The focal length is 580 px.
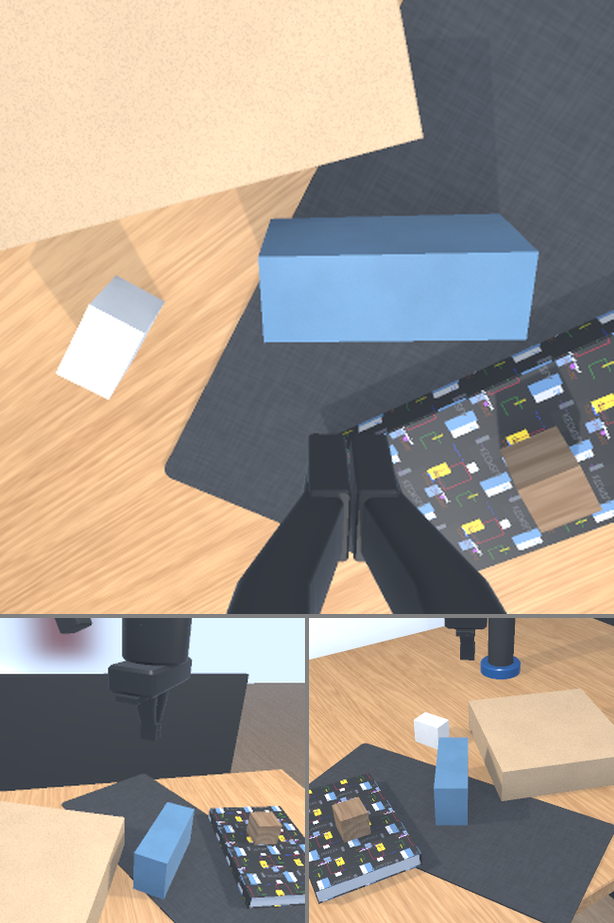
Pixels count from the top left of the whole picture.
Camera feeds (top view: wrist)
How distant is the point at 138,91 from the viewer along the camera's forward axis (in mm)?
254

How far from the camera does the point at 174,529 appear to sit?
0.439 meters

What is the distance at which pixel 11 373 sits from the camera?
15.21 inches

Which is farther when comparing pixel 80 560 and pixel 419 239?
pixel 80 560

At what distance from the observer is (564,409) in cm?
35.4

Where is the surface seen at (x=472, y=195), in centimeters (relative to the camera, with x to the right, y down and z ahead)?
(9.3, -6.2, 32.4)

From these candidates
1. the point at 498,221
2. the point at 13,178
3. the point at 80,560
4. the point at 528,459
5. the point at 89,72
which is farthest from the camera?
the point at 80,560

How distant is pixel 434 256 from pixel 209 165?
0.112 meters

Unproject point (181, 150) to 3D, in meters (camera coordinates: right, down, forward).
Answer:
(-0.058, -0.072, 0.264)

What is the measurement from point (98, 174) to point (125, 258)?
87mm

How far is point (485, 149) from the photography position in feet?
1.030

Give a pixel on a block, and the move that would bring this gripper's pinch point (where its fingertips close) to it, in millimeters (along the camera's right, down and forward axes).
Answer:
(395, 279), offset (33, -51, 140)

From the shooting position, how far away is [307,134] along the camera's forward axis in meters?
0.259

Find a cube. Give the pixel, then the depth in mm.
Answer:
(550, 480), 330 mm

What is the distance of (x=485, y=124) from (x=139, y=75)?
17.7 cm

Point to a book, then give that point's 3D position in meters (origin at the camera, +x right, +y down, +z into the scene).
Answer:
[529, 399], at (0.135, 0.056, 0.352)

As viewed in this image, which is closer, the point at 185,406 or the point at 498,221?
the point at 498,221

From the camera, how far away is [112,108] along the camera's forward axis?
25.7 centimetres

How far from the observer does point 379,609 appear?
0.467 metres

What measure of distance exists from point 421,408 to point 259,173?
0.616 feet
